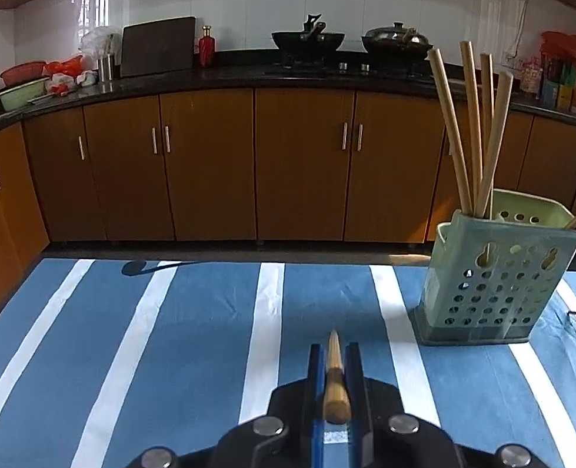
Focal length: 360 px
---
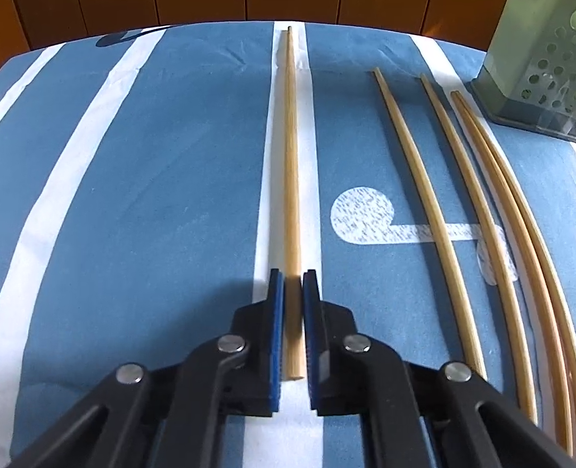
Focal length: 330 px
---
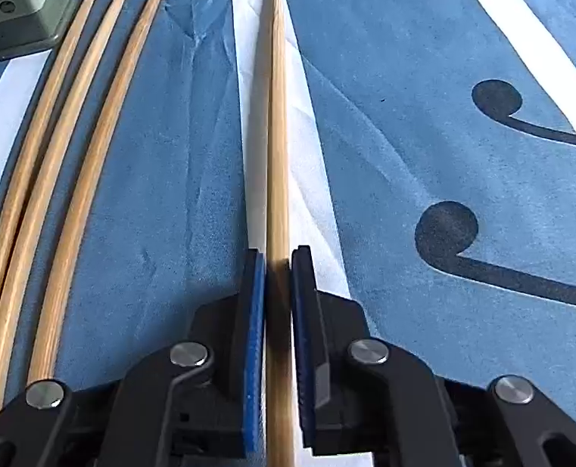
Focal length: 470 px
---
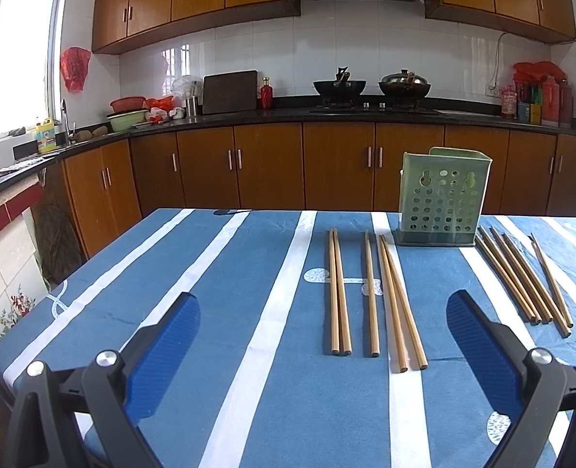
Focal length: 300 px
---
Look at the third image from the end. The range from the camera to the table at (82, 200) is 14.9 centimetres.
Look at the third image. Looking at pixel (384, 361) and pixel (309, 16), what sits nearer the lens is pixel (384, 361).
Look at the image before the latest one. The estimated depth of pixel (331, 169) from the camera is 15.9 centimetres.
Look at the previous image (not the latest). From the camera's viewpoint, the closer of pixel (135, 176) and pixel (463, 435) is pixel (463, 435).
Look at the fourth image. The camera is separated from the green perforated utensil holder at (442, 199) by 38.3 centimetres.
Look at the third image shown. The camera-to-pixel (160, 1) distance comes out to 22.7 centimetres.
